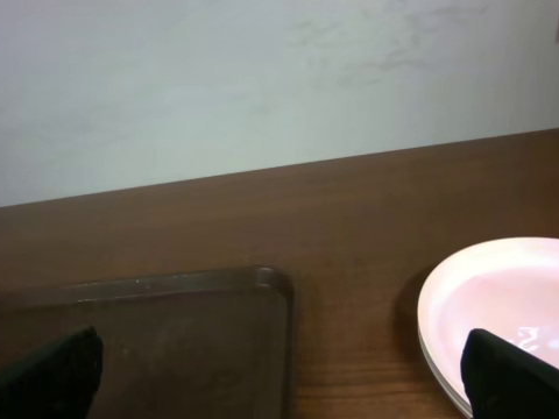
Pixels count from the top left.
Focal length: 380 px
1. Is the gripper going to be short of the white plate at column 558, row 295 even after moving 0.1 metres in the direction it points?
Yes.
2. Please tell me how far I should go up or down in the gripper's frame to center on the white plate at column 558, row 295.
Down: 4.5 inches.
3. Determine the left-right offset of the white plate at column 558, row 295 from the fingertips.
Right: 8.6 inches.
